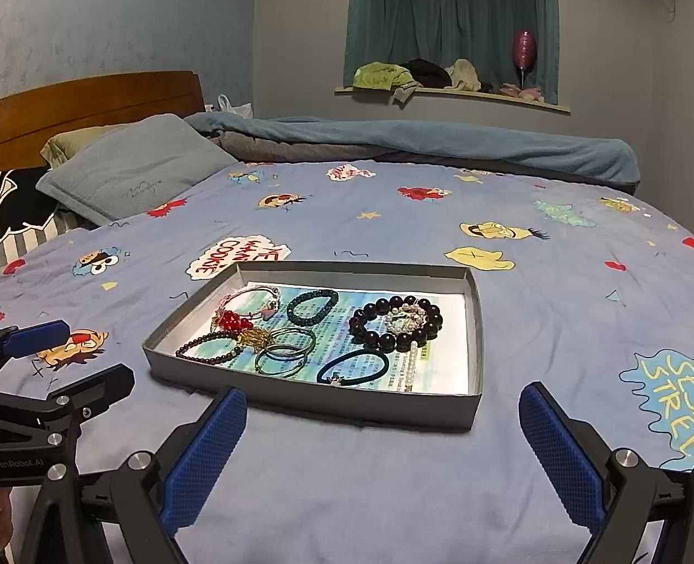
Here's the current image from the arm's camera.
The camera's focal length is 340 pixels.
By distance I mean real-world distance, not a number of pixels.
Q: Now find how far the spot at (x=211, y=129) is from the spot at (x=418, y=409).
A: 149.1 centimeters
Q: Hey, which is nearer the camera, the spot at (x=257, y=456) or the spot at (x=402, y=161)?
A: The spot at (x=257, y=456)
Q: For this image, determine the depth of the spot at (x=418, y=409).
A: 21.2 centimeters
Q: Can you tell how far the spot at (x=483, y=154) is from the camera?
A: 105.5 centimeters
